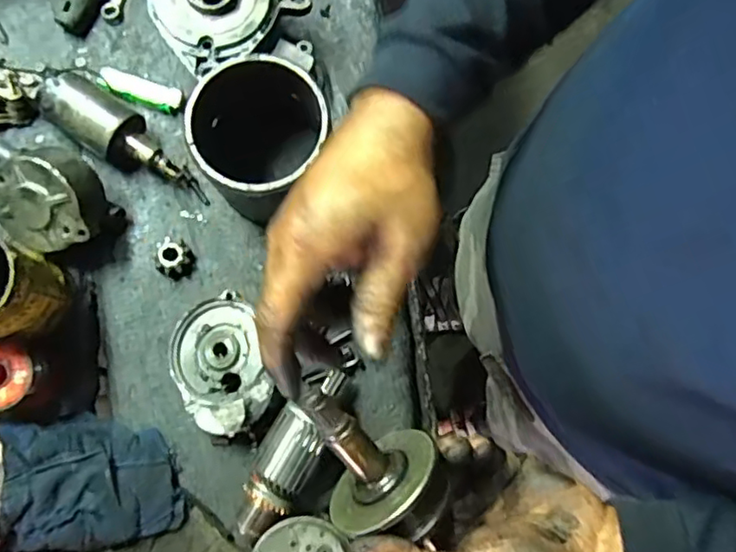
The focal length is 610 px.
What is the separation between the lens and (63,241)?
503 mm

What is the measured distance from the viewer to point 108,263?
0.549 meters

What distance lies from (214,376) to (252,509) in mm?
110

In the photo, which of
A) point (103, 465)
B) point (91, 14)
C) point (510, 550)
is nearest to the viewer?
point (510, 550)

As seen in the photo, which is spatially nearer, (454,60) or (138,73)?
(454,60)

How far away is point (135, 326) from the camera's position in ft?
1.768

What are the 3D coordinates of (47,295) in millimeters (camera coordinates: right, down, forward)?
(-253, 15, 483)

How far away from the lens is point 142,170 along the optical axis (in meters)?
0.560

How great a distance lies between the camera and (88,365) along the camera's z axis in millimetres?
549

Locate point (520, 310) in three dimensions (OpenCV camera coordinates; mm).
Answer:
(92, 20, 367)

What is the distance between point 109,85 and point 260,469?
14.60 inches

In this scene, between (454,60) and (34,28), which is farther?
(34,28)

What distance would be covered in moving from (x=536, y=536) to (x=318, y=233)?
0.182m

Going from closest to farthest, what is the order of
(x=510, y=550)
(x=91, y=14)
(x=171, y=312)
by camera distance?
(x=510, y=550), (x=171, y=312), (x=91, y=14)

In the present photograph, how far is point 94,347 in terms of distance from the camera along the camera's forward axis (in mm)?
556

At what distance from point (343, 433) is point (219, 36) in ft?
1.219

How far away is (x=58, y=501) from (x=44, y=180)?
0.824 feet

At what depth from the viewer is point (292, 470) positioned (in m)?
0.473

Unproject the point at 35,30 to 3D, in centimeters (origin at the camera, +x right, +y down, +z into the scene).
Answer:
(-31.6, -23.4, 58.3)

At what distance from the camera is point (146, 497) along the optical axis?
49.3 centimetres

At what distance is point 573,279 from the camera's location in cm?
30.8

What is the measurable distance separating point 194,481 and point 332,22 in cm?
44.4

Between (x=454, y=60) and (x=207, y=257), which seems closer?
(x=454, y=60)
